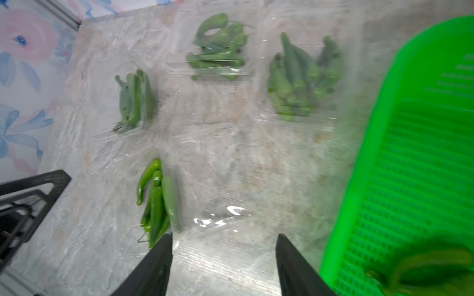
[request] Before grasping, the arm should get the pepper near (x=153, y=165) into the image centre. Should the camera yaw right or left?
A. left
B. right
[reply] A
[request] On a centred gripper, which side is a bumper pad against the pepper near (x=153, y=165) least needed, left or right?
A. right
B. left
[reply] A
